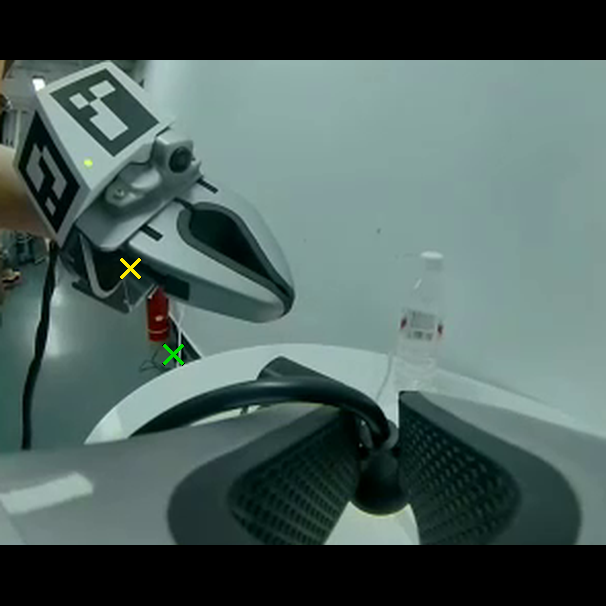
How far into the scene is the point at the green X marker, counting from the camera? 1931 mm.
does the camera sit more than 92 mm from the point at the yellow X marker Yes.
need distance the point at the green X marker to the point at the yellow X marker That's roughly 1907 mm.
